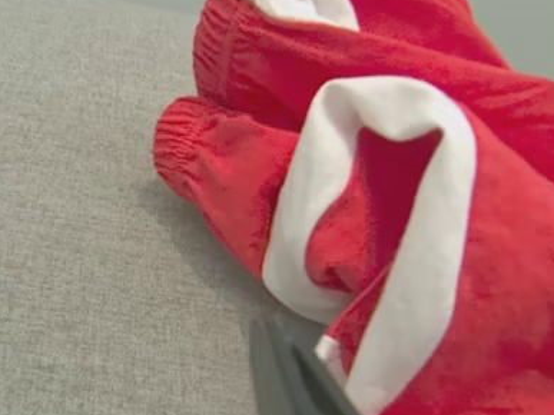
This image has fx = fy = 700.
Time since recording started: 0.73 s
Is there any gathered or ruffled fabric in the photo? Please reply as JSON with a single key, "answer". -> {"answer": "yes"}
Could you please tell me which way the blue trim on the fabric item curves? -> The trim is white, not blue.
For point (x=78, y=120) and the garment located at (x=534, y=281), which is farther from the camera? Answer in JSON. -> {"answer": "point (x=78, y=120)"}
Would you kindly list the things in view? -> Red and white garment, grey textured surface, blurry dark gripper tip
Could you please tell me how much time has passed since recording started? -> 0.73 seconds have passed since recording started.
